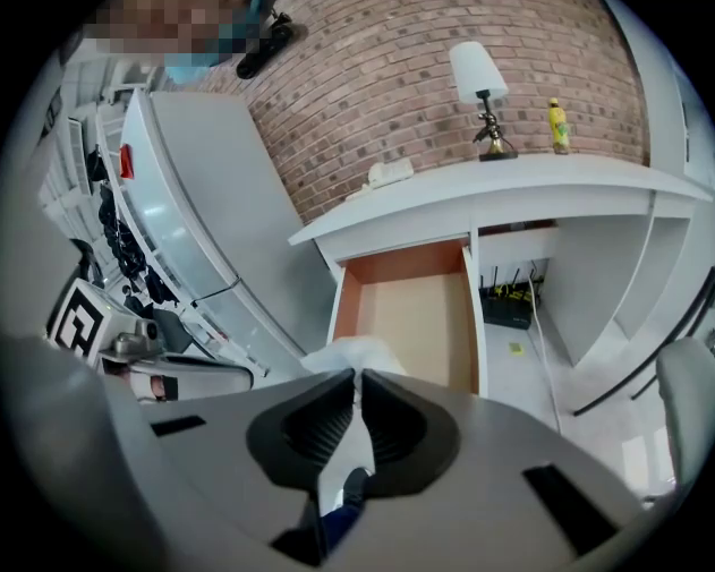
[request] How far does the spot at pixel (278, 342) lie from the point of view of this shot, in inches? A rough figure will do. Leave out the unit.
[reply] 27
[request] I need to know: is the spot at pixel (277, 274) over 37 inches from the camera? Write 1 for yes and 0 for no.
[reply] 0
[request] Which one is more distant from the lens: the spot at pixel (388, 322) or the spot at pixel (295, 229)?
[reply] spot at pixel (295, 229)
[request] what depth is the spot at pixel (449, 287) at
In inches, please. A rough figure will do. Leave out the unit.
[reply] 15
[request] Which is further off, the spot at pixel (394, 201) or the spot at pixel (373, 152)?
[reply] spot at pixel (373, 152)
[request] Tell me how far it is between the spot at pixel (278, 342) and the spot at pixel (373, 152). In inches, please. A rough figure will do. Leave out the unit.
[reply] 37
